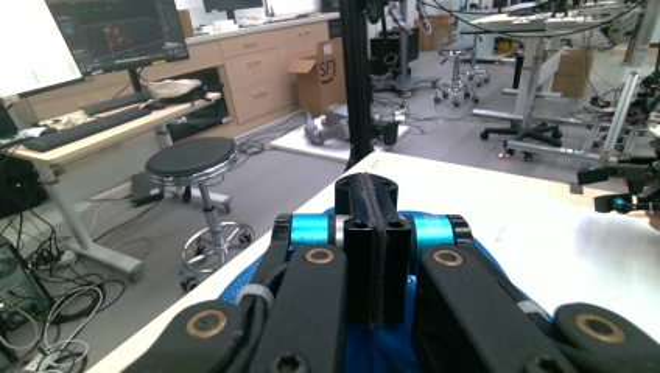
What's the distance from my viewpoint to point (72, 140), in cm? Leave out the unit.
121.7
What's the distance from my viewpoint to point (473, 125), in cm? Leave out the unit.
261.7
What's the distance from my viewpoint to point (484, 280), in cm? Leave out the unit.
6.4
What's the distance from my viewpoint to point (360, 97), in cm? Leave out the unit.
153.1
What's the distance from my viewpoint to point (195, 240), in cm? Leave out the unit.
150.7
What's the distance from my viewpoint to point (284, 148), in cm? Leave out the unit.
258.7
